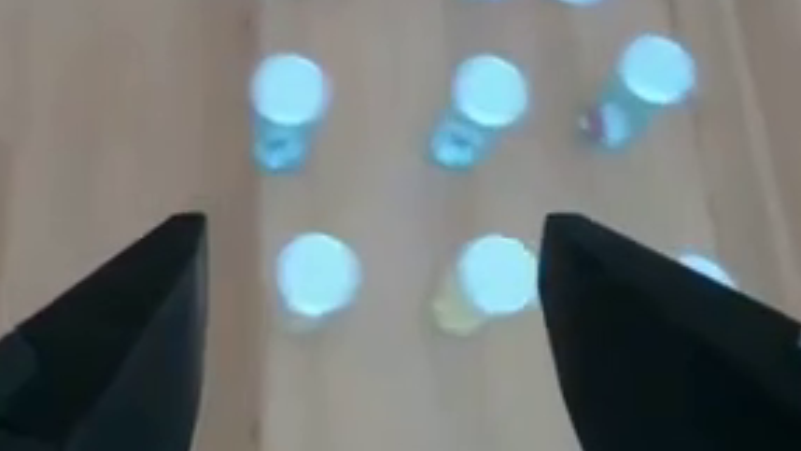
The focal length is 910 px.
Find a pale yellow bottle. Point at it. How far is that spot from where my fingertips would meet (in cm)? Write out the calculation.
Where the fingertips would meet: pixel (360, 266), depth ~ 10.9 cm
Pale yellow bottle: pixel (485, 292), depth ~ 30.9 cm
Forward = object depth - fingertip depth = 30.9 - 10.9 = 20.0 cm
Right of the fingertips ~ 6.2 cm
Down from the fingertips ~ 4.3 cm
Total distance = sqrt(forward**2 + right**2 + down**2) = sqrt(20.0**2 + 6.2**2 + 4.3**2) = 21.4 cm
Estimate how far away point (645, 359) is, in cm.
8.0
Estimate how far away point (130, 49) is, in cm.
57.3
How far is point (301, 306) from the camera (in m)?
0.308
